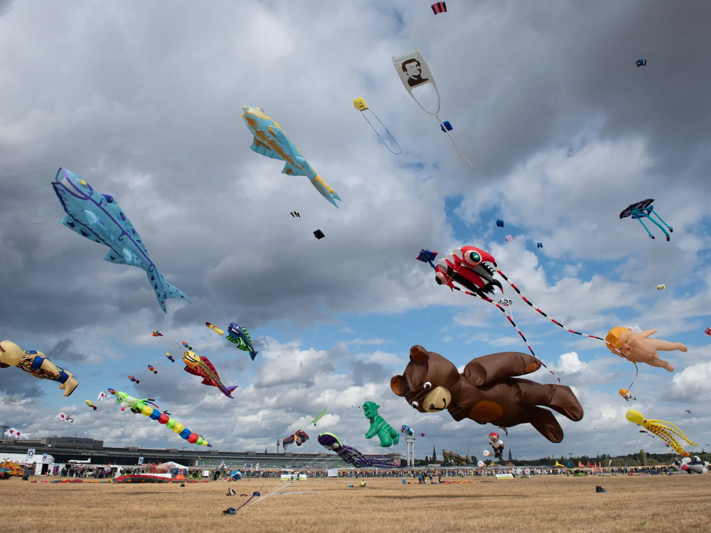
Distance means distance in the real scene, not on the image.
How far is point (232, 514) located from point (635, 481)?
3424 centimetres

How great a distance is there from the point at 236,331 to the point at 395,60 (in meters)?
17.2

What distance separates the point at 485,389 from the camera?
50.2ft

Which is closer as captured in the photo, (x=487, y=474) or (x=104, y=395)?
(x=104, y=395)

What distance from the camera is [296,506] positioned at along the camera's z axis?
704 inches

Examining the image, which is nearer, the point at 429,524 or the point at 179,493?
the point at 429,524

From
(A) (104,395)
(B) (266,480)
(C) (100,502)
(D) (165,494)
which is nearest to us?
(C) (100,502)

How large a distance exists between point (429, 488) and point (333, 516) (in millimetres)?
16701

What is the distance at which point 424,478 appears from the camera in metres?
41.5

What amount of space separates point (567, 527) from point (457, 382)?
520cm

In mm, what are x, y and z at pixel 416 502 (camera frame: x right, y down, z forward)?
(2649, 10111, 18705)

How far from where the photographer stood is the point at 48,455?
58046mm

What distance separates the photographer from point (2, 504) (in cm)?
1771

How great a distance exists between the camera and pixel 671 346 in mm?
15516

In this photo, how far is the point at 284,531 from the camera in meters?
11.3

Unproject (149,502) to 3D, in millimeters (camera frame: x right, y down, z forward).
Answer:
(-9222, 10616, 20006)

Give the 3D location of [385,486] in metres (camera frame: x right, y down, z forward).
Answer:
(2.55, 18.13, 36.06)

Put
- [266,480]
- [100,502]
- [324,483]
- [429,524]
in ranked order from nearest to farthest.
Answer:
[429,524]
[100,502]
[324,483]
[266,480]

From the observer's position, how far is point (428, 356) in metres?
15.6

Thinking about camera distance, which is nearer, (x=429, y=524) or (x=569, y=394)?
(x=429, y=524)

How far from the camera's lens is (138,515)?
49.8ft

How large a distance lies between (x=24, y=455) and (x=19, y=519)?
5393 cm

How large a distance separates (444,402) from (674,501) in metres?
11.2
